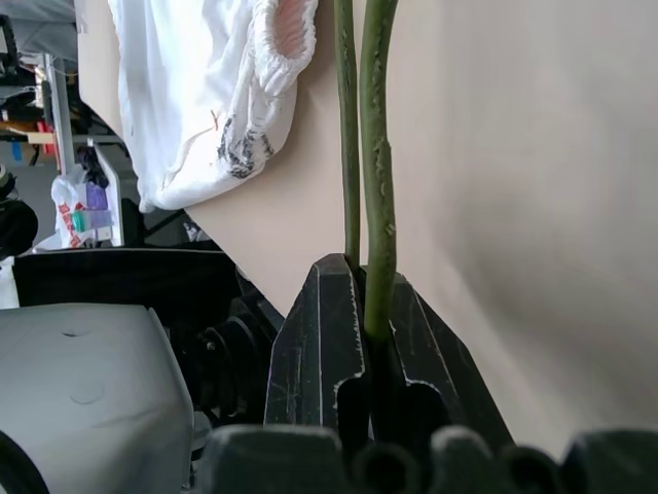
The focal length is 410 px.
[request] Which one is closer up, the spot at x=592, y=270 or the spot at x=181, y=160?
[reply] The spot at x=592, y=270
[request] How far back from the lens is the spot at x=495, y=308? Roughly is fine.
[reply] About 0.11 meters
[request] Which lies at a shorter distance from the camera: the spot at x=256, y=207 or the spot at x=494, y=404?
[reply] The spot at x=494, y=404
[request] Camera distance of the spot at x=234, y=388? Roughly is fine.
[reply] About 0.33 meters
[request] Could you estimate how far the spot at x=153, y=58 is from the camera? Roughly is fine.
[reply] About 0.31 meters
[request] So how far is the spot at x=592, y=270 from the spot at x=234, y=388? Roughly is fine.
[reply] About 0.30 meters
